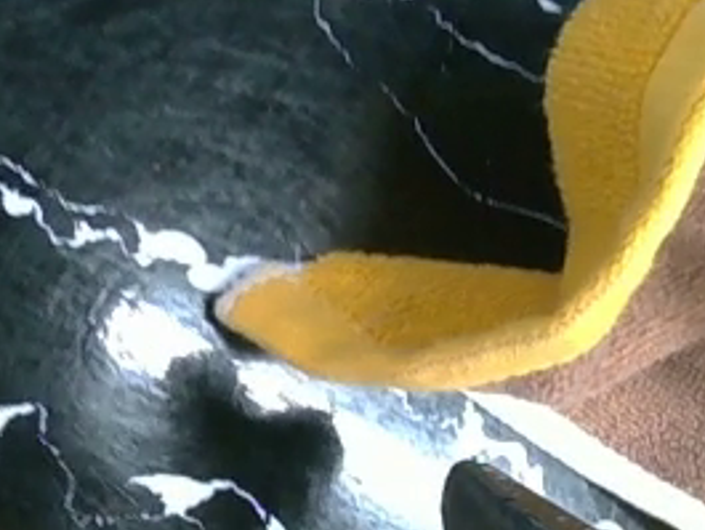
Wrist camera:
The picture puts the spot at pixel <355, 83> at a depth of 18.5 centimeters.
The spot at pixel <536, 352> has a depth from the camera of 12.9 centimeters.
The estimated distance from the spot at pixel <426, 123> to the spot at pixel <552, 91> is 6.0 centimeters.
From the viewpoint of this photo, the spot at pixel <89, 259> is 16.9 centimeters away.
